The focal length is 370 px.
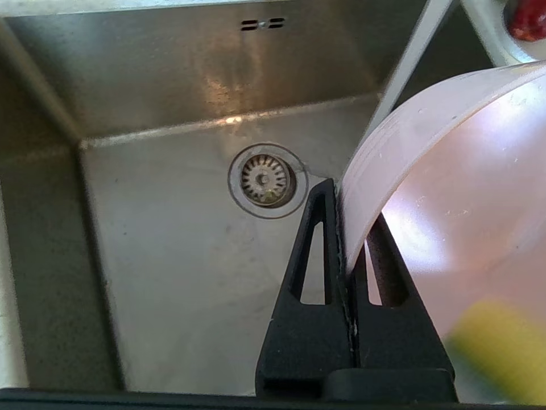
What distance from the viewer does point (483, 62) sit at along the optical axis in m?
0.417

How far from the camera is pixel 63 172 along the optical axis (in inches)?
17.11

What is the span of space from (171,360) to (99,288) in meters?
0.123

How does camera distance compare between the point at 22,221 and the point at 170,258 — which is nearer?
the point at 22,221

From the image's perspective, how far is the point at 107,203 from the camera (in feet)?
1.630

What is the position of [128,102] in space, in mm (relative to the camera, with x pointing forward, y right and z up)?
(467, -176, 126)

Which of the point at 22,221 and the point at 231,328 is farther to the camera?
the point at 231,328

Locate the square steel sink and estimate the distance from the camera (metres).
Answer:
(174,228), 0.501 metres

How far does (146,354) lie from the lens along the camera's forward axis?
1.468 ft

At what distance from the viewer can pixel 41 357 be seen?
268mm

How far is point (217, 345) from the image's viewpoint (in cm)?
46.1

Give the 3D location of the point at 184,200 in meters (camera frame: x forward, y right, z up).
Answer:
(0.515, -0.119, 0.007)

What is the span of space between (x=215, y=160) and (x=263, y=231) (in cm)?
12.3

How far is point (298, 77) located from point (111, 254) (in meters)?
0.339

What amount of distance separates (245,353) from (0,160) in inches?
12.81

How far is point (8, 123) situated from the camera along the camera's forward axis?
31.8 centimetres

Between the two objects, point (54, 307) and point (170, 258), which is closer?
point (54, 307)

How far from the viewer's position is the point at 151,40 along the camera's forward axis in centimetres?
38.9
